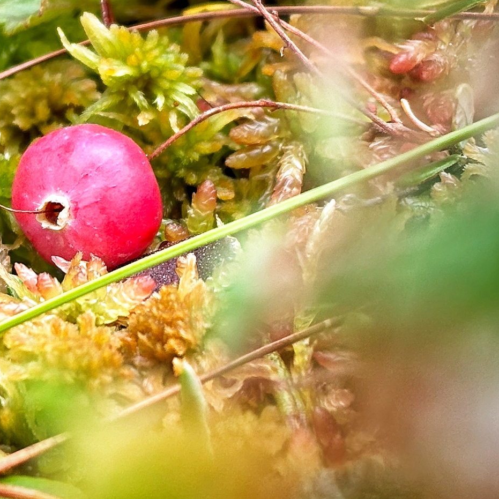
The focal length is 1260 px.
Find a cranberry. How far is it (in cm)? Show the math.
Location: (87, 195)
Endpoints: (19, 168), (159, 223)
Size in the image = √((159 − 19)² + (223 − 168)²) = 150 px
True size ≈ 1.3 cm
Distance = focal length × true size / size in the image = 1260 × 1.3 / 150 = 10.9 cm
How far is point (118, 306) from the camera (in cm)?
10.0
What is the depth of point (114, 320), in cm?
10.1
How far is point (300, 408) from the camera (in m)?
0.09
